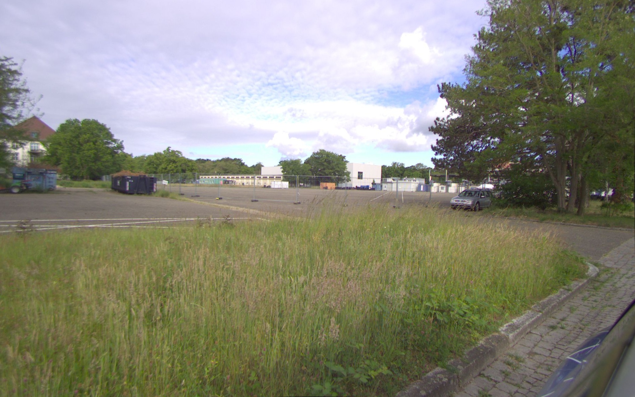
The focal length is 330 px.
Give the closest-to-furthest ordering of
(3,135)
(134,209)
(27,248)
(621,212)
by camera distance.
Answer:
(27,248) < (134,209) < (621,212) < (3,135)

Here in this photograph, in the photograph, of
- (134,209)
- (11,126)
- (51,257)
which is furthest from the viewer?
(11,126)

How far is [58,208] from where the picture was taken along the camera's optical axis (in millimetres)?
12181

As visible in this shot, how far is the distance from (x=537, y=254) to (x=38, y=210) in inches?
577

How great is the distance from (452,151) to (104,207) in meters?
24.2

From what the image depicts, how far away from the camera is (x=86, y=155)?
6308 centimetres

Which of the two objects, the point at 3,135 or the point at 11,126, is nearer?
the point at 3,135

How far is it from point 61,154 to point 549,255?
77218 millimetres

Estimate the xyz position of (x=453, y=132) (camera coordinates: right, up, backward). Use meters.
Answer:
(10.93, 4.66, -25.66)

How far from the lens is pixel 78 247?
4.72 metres

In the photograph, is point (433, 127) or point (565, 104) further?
point (433, 127)

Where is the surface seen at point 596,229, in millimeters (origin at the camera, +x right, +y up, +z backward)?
(11446, -1349, -13250)

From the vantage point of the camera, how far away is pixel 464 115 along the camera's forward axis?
2251cm

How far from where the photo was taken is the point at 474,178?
2648 centimetres

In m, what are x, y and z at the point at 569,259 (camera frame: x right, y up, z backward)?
(4.97, -1.21, -6.37)

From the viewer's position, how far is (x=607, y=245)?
950 cm

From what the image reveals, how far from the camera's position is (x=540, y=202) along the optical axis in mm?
19554

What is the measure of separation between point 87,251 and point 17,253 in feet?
2.41

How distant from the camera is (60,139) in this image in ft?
242

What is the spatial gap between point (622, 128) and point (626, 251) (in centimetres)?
671

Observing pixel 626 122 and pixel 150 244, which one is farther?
pixel 626 122

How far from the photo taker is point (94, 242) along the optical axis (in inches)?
198

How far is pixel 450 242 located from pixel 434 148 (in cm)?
2585
